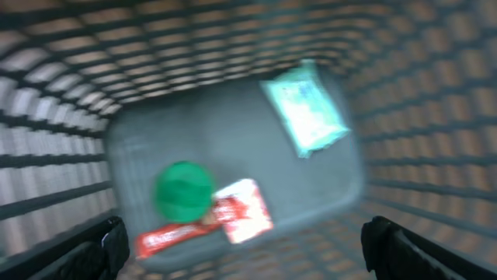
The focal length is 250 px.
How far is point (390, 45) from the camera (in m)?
0.279
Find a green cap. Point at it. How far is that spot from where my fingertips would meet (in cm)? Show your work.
Where the fingertips would meet: at (246, 229), depth ≈ 9.5 cm
Green cap: at (185, 183), depth ≈ 27.2 cm
Ahead = object depth - fingertip depth = 27.2 - 9.5 = 17.7 cm
Right of the fingertips ≈ -6.8 cm
Down from the fingertips ≈ 1.3 cm
Distance = √(ahead² + right² + down²) = √(17.7² + (-6.8)² + 1.3²) = 19.0 cm
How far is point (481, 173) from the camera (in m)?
0.234
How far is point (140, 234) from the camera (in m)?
0.335
